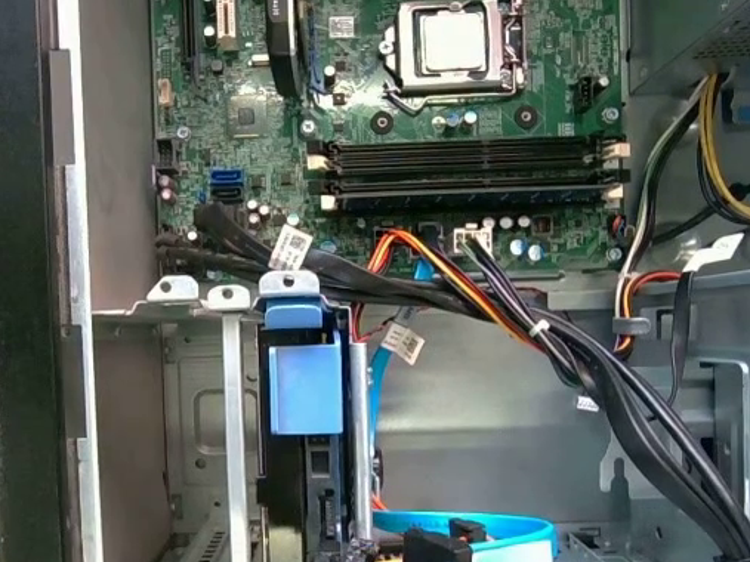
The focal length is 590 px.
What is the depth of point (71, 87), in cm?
16.0
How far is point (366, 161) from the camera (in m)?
0.300
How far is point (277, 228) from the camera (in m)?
0.310
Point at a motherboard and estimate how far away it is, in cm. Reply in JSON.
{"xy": [450, 114], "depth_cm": 30.0}
